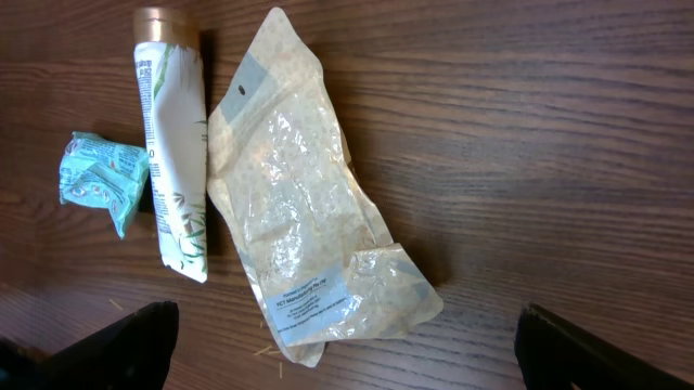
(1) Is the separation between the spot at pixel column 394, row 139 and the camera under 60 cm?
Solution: yes
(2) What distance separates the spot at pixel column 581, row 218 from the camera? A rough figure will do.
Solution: About 20 cm.
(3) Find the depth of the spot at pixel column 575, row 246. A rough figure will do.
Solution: Estimated at 20 cm.
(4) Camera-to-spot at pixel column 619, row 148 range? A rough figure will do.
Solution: Depth: 19 cm.
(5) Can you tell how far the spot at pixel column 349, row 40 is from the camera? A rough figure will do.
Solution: Maybe 25 cm.
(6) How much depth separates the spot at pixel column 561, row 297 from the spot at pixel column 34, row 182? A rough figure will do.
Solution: by 22 cm
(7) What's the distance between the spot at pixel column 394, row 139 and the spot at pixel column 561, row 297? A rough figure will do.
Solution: Looks like 14 cm.
